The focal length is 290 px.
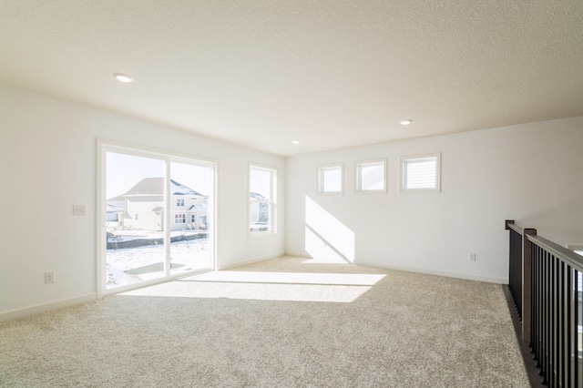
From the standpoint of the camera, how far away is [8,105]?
9.84 feet

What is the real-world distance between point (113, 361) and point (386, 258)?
4547 millimetres

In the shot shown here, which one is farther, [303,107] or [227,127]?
[227,127]

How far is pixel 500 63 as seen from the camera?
2445 mm

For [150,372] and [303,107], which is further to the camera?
[303,107]

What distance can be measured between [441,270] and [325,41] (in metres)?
4.31

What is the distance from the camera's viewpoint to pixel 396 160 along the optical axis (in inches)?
212

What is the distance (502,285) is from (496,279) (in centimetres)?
16

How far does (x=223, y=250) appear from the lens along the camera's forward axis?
538 centimetres

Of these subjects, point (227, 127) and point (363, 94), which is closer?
point (363, 94)

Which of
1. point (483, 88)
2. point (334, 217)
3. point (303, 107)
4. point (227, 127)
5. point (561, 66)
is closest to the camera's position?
point (561, 66)

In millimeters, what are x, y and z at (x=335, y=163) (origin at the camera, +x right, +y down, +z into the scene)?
(939, -649, 6176)

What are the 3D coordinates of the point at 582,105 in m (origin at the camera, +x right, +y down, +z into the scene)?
(3.45, -1.05, 3.45)

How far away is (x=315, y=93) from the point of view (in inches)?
124

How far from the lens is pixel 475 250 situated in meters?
4.62

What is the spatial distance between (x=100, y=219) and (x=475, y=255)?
5470 mm

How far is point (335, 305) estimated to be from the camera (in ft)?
11.2

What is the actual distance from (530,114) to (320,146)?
3.27m

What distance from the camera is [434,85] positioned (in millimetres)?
2906

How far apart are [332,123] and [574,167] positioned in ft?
10.8

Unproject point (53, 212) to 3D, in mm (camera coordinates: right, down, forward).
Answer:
(-2713, 213, 3309)

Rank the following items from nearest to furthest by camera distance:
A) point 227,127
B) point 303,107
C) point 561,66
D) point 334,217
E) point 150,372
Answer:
1. point 150,372
2. point 561,66
3. point 303,107
4. point 227,127
5. point 334,217

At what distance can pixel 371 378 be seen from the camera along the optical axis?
78.0 inches
